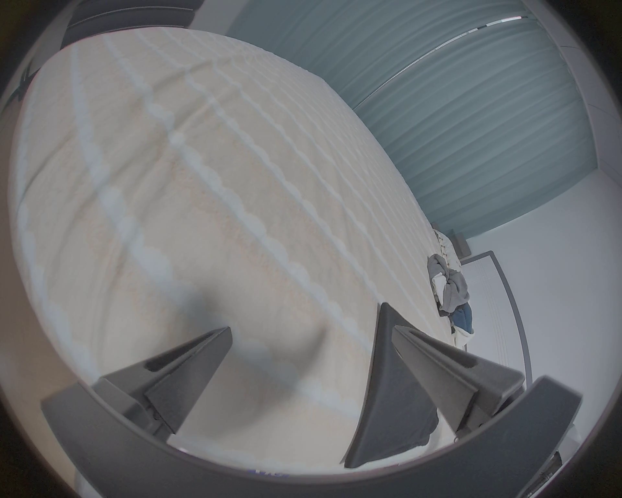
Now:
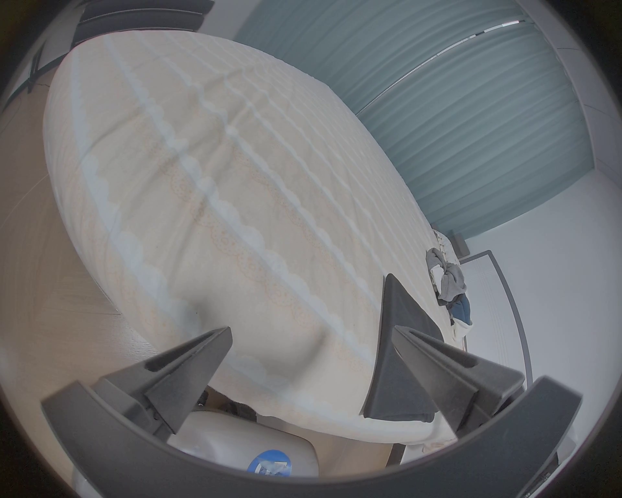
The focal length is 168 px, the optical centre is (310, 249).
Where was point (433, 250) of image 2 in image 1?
[435, 256]
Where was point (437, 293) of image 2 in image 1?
[439, 303]
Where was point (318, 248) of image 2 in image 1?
[287, 293]
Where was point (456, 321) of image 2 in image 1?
[457, 329]
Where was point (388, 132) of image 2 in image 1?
[387, 128]
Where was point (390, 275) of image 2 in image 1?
[385, 306]
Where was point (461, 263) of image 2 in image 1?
[462, 264]
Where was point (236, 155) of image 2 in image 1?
[175, 174]
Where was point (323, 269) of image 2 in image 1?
[293, 322]
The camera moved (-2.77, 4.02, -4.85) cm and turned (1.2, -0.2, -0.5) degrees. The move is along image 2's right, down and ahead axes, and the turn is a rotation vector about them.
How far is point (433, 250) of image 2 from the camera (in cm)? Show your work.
Match in image 1: (435, 256)
Lens distortion: too large to triangulate
Estimated depth ≈ 62.2 cm
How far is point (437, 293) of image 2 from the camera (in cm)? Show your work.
Match in image 1: (439, 303)
Lens distortion: too large to triangulate
Estimated depth ≈ 52.9 cm
